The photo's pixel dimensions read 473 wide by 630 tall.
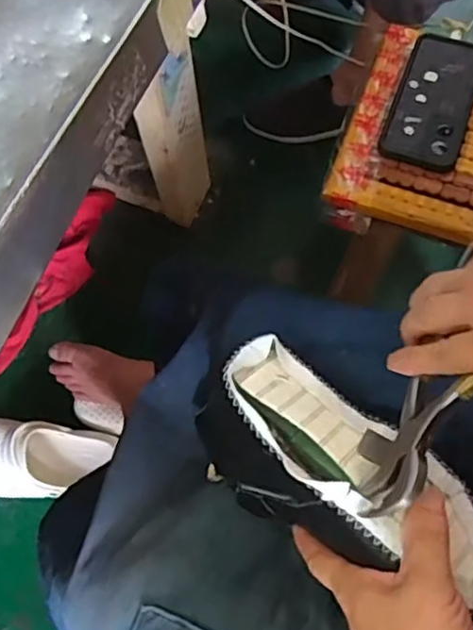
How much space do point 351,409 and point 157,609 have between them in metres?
0.202

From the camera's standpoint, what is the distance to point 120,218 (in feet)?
3.653

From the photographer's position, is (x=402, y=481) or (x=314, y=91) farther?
(x=314, y=91)

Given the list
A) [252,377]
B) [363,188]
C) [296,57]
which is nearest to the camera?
[252,377]

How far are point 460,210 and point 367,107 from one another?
0.155 metres

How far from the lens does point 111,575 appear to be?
49.3 cm

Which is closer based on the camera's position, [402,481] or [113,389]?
[402,481]

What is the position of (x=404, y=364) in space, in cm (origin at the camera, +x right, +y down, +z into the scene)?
(10.9, 3.1, 41.0)

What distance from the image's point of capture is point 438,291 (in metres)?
0.396

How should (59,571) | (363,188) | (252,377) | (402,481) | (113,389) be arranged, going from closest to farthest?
(402,481) < (252,377) < (59,571) < (363,188) < (113,389)

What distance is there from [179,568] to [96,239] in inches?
28.21

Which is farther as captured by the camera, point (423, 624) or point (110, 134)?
point (110, 134)

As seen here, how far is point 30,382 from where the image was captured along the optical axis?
41.61 inches

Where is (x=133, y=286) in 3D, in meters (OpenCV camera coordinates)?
(-0.188, -0.055, 1.136)

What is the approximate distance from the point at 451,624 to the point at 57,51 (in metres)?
0.412

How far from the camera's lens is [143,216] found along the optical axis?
3.682ft

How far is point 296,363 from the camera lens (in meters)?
0.462

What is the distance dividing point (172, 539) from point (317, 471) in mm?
168

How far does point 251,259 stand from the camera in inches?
45.80

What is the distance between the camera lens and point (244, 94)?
123.4 cm

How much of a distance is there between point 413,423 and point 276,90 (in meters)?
0.968

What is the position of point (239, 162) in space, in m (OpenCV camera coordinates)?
(0.005, -0.297, 1.186)

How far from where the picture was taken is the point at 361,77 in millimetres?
1027
